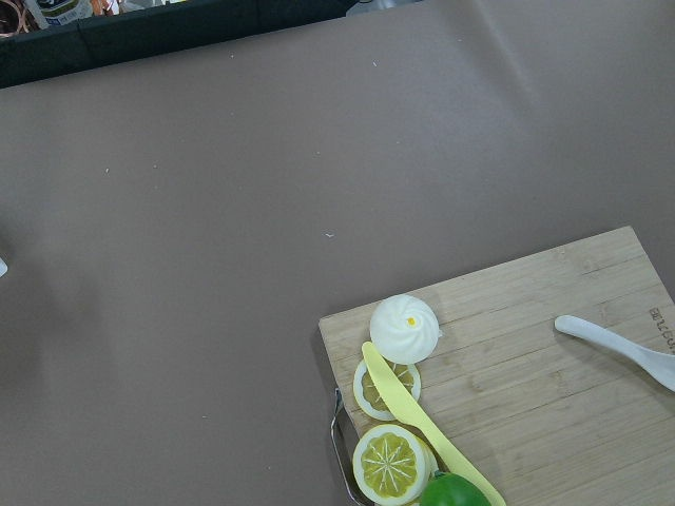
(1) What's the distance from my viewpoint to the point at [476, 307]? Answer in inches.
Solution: 17.9 in
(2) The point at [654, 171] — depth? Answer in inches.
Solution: 21.1 in
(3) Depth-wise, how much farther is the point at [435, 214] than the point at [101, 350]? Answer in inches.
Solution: 2.7 in
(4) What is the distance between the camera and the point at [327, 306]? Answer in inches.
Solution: 18.1 in
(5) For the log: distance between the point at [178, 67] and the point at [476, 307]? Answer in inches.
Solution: 16.0 in
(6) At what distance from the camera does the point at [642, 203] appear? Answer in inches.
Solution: 20.5 in
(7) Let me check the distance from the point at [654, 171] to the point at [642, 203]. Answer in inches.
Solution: 1.8 in
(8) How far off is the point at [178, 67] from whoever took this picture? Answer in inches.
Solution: 21.3 in
